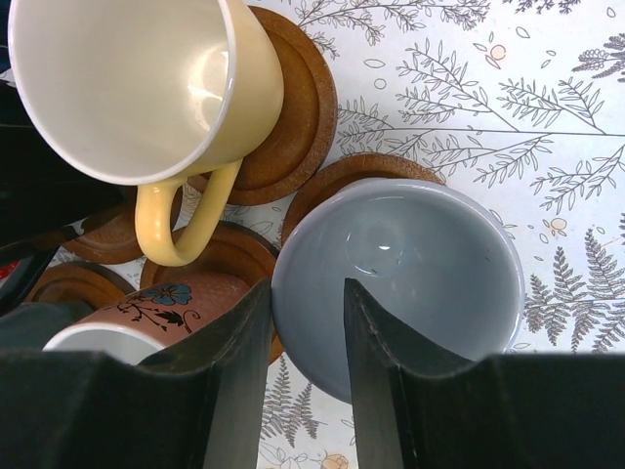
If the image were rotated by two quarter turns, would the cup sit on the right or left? right
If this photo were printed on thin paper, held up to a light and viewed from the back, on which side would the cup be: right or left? right
